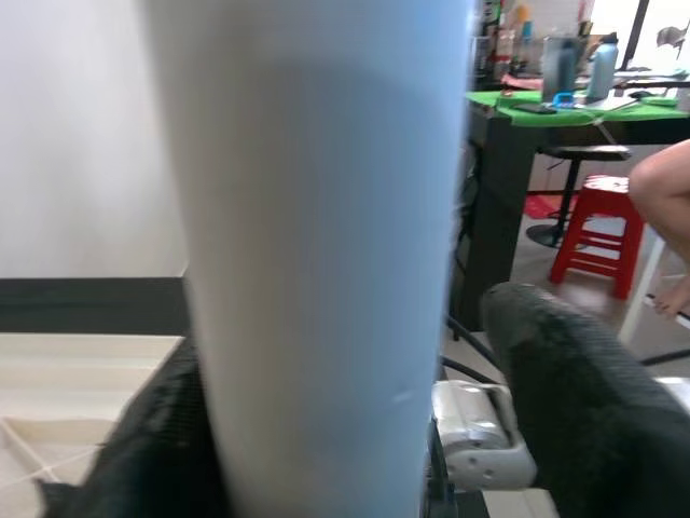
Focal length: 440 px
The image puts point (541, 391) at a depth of 3 inches.
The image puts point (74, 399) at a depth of 17 inches.
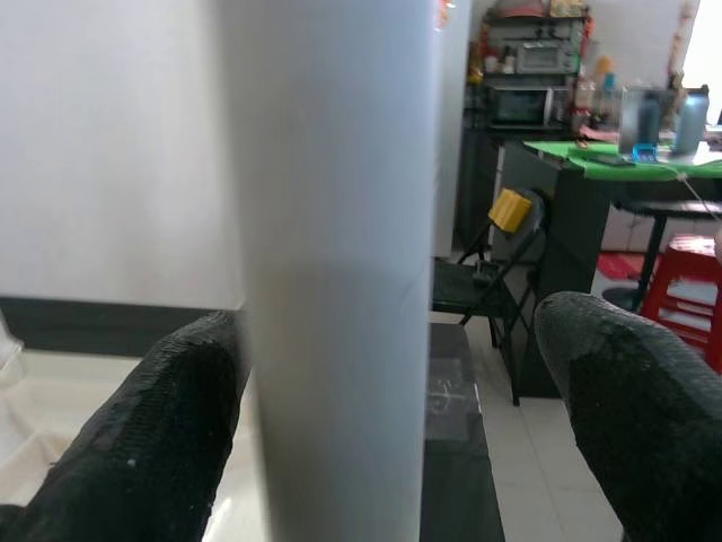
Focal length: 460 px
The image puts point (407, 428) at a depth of 3 inches.
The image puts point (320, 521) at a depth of 3 inches.
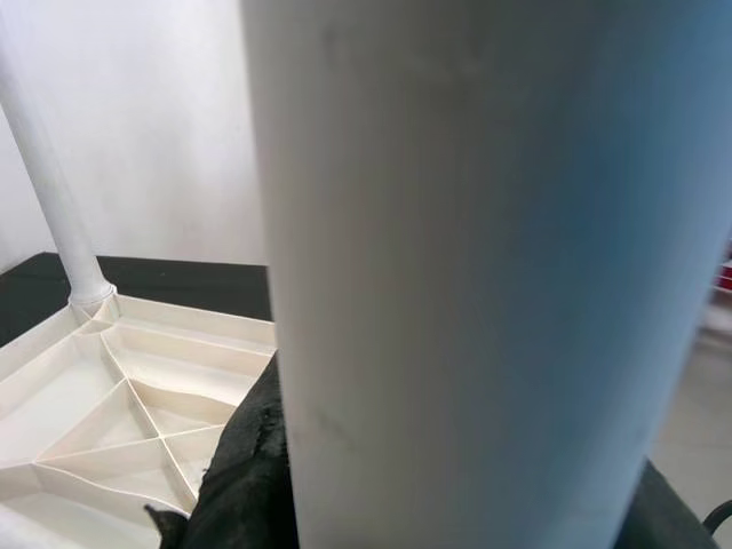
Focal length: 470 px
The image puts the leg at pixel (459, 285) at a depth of 2 inches.
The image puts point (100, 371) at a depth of 18 inches.
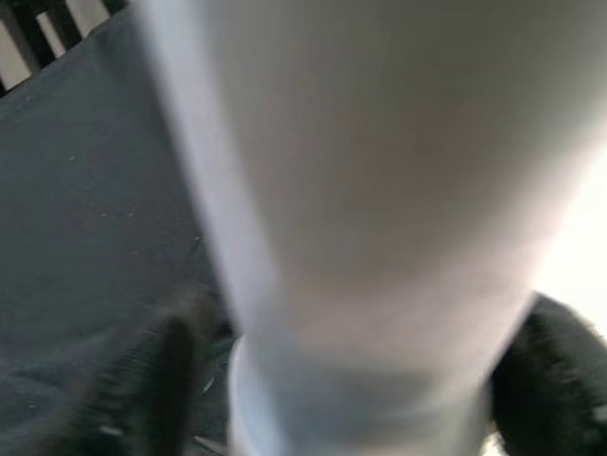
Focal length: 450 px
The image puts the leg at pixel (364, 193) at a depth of 2 inches.
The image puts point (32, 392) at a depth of 6 inches.
